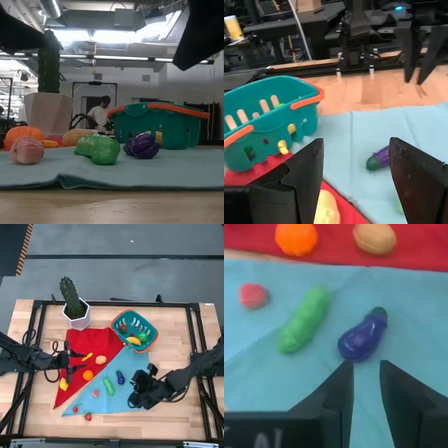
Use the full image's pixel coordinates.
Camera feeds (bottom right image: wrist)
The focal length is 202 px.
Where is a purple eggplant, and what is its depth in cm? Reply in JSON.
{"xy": [362, 336], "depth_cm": 21.0}
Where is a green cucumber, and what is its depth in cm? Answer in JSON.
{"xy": [303, 319], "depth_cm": 22.1}
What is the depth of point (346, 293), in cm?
25.6
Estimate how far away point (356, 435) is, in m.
0.20
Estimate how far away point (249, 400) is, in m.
0.22
